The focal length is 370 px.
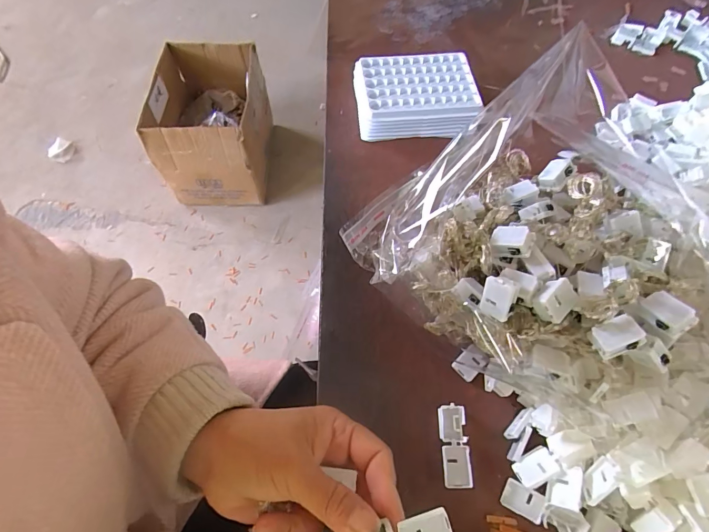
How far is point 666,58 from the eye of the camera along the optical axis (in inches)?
19.53

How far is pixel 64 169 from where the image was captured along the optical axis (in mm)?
1289

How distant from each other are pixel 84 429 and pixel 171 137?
95.2 centimetres

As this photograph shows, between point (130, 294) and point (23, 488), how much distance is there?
0.17 metres

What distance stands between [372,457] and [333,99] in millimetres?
378

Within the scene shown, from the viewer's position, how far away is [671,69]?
491 mm

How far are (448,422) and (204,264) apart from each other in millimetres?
1011

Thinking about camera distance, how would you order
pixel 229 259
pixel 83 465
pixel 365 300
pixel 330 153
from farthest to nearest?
pixel 229 259 → pixel 330 153 → pixel 365 300 → pixel 83 465

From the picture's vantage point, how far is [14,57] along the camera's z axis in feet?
5.08

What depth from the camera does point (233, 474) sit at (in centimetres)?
21.9

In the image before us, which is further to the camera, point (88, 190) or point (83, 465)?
point (88, 190)

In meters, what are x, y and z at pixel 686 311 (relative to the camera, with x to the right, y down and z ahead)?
(0.205, 0.028, 0.231)

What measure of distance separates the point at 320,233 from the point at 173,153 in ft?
1.52

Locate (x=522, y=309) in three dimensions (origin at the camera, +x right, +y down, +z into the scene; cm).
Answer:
(12.1, 3.1, 27.0)

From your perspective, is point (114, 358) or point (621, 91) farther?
point (621, 91)

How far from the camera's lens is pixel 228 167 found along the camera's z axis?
3.523 ft

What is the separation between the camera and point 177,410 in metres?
0.24

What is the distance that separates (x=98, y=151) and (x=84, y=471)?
1526 mm

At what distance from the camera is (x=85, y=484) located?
19.7 cm

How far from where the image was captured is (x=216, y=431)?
233 millimetres

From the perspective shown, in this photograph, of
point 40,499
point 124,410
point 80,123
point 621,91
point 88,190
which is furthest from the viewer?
point 80,123

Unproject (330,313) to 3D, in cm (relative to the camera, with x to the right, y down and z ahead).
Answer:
(-2.1, 4.2, 32.9)

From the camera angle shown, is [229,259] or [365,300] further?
[229,259]
